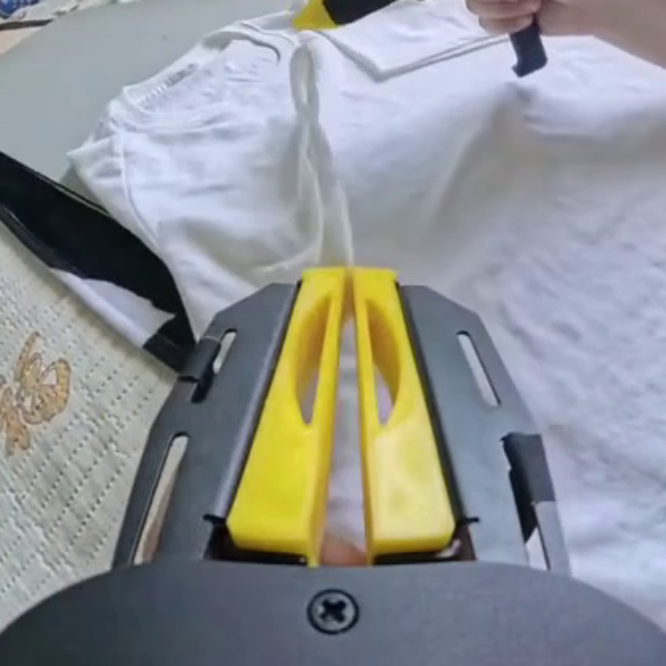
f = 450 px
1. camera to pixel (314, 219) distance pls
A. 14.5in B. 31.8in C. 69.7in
A.
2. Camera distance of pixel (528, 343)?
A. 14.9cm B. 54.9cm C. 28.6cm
C.
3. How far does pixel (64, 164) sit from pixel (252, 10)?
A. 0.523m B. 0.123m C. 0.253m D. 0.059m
A.
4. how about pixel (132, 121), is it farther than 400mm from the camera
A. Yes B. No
A.
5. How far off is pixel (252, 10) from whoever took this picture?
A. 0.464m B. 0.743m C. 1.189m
B.
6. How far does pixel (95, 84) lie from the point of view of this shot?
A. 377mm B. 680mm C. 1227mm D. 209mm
B.
